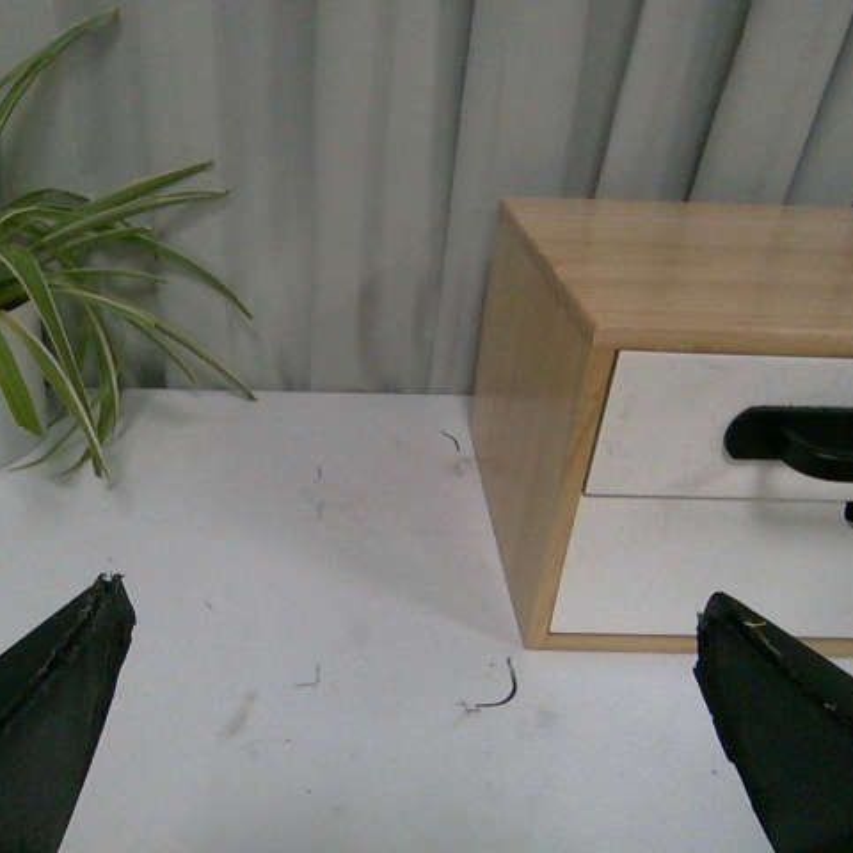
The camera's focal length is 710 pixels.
Q1. tcp to the drawer seen at <667, 416> along the approach axis, how far
a) 951 mm
b) 1979 mm
c) 457 mm
d) 220 mm
A1. d)

Q2. Where does the drawer seen at <667, 416> sit, left or right, with respect to the gripper?
a) left
b) right
A2. b)

